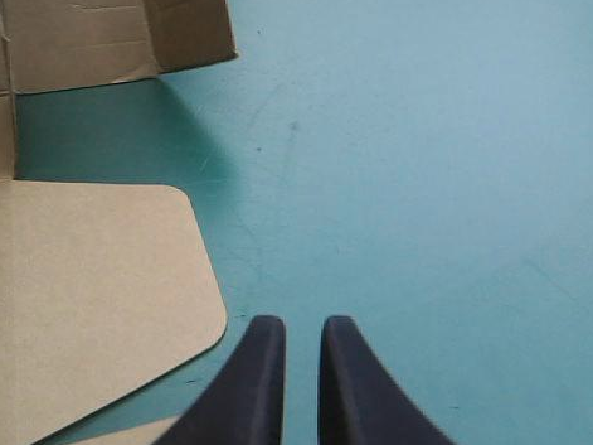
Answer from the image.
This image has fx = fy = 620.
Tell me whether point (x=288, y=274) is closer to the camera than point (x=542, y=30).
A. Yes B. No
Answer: A
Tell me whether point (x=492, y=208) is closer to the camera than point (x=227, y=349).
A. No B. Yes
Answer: A
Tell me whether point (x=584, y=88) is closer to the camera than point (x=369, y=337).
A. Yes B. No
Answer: B
